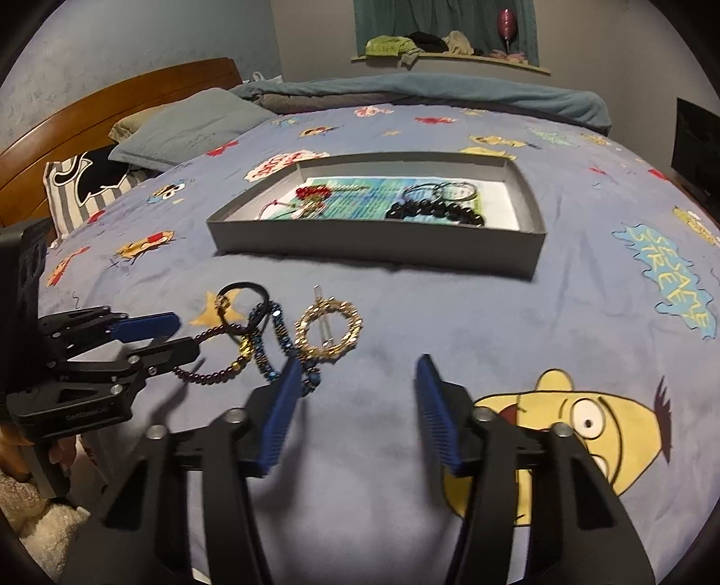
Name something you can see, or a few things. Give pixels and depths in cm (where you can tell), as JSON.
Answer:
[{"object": "gold clip", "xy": [329, 331], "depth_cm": 15.9}, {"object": "blue bracelet", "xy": [270, 342]}, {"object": "wooden headboard", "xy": [113, 104]}]

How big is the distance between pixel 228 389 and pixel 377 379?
9.2 cm

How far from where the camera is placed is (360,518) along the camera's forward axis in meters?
0.093

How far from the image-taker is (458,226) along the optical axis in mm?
157

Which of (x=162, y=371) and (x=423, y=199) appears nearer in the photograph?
(x=162, y=371)

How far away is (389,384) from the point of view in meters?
0.133

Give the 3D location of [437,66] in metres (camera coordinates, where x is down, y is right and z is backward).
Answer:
(-1.778, 0.631, -1.540)

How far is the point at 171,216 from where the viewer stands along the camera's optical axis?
1.276ft

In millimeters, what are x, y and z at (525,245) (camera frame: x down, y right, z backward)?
(-31, 106, -148)

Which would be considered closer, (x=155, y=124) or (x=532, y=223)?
(x=532, y=223)

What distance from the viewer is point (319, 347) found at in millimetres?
153

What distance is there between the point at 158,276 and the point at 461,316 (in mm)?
286

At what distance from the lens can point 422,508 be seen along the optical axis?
0.092 meters

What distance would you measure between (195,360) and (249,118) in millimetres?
1176

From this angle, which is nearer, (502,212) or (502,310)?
(502,310)

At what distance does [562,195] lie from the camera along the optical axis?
0.824 feet

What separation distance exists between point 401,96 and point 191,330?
1192mm

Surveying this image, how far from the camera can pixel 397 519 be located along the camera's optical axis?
0.091 meters
